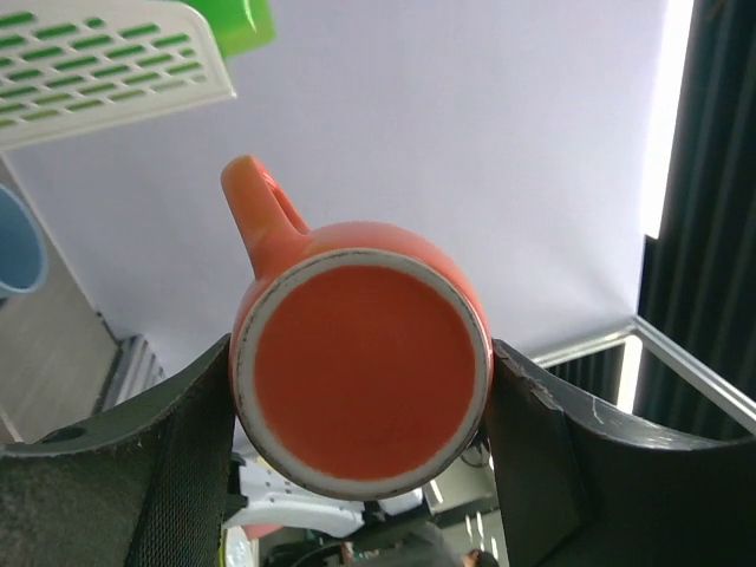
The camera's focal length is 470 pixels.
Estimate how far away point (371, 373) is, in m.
0.11
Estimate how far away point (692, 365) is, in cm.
83.0
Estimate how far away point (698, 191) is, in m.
2.14
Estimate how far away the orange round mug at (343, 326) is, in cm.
10.9
